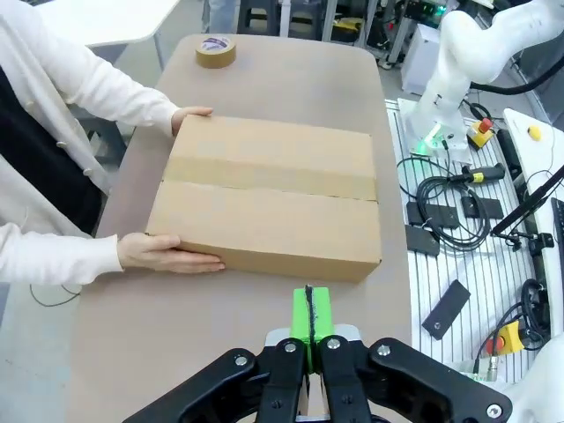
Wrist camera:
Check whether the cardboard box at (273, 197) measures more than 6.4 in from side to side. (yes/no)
yes
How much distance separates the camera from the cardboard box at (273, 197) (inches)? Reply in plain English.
The cardboard box at (273, 197) appears at a camera distance of 19.2 in.
